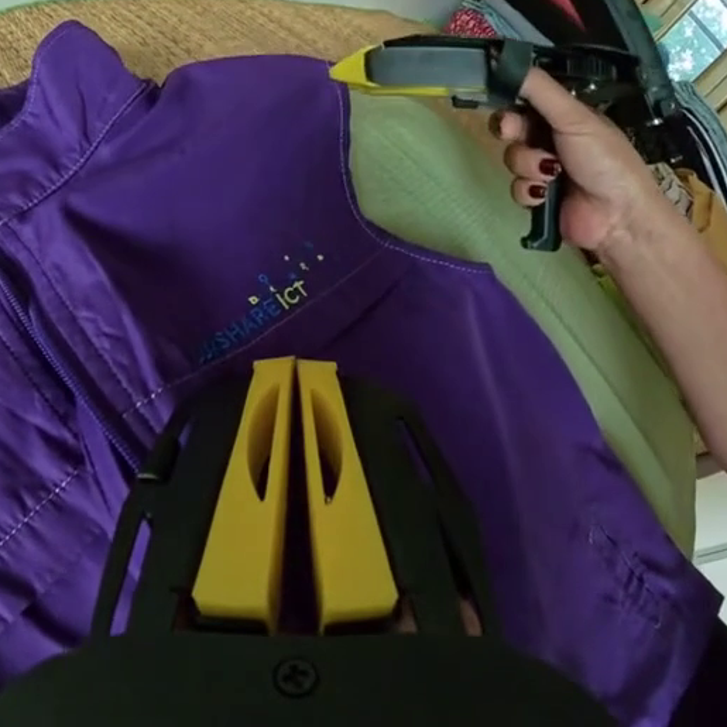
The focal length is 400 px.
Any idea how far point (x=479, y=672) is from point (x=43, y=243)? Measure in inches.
10.1 inches
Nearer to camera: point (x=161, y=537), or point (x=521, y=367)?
point (x=161, y=537)
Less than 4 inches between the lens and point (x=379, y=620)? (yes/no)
yes
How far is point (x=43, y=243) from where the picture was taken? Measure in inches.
6.6 inches
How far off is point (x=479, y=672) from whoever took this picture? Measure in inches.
1.9 inches
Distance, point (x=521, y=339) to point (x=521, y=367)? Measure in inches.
1.1 inches
